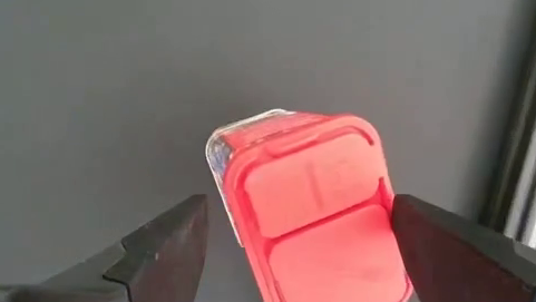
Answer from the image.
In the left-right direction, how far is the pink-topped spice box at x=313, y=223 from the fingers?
Right 0.3 centimeters.

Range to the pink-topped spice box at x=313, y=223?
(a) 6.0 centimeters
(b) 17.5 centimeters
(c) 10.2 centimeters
c

